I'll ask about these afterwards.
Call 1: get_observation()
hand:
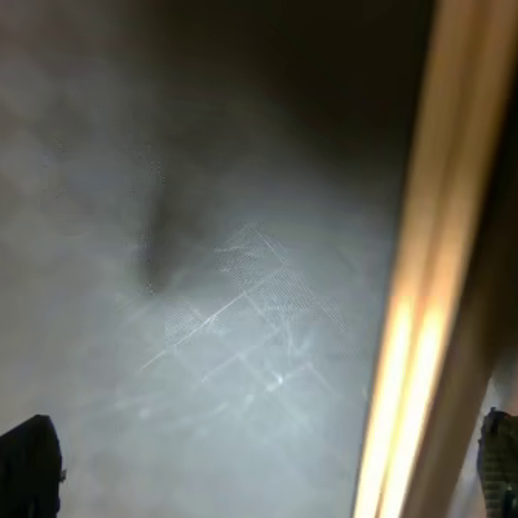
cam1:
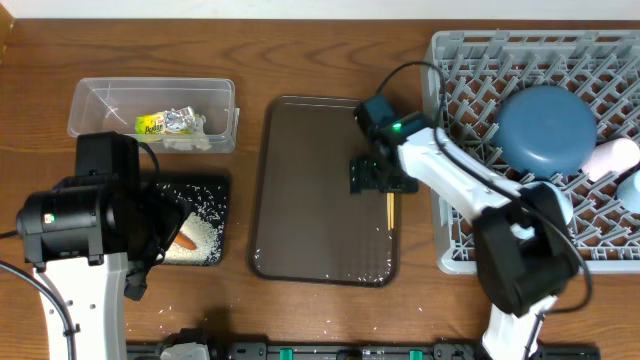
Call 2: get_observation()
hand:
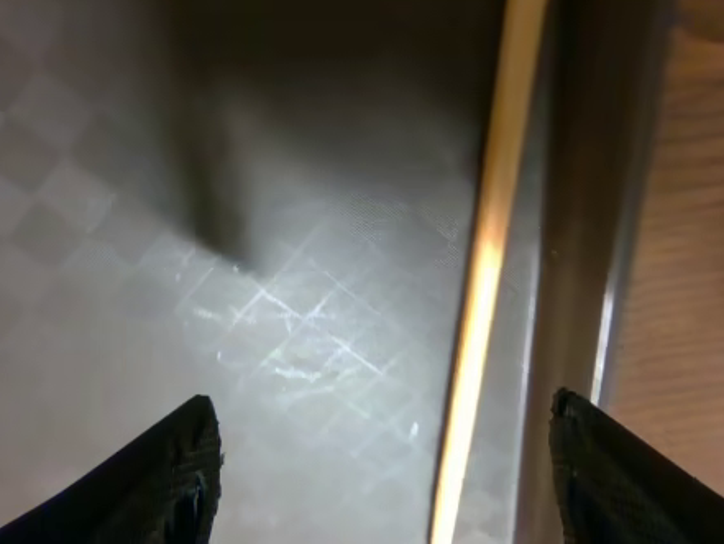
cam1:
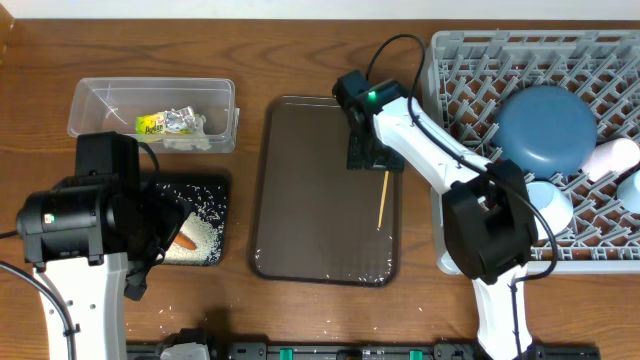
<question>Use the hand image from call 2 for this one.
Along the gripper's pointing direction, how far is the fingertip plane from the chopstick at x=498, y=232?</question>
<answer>1.6 inches</answer>
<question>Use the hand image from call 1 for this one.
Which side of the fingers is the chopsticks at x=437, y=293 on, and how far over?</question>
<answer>Right: 1.6 inches</answer>
